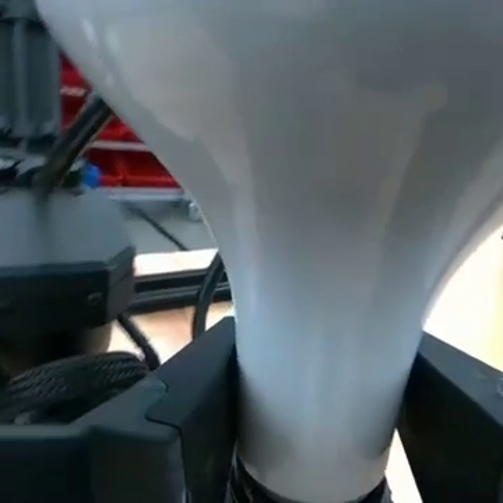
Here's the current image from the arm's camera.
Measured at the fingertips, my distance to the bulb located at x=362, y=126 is 7 cm.
